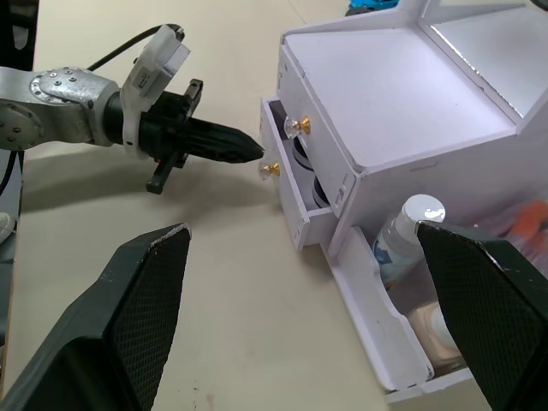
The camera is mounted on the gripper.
Question: Say the depth of the spot at pixel (396, 316). In centimetres, please.
Answer: Estimated at 20.8 centimetres.

Question: how far away is the spot at pixel (343, 53) from the camera in this shot
In centimetres, please.
Answer: The depth is 27.0 centimetres.

Question: Estimate how far from the lens the spot at pixel (463, 139) is. In centimetres, please.
Answer: That's 21.4 centimetres.

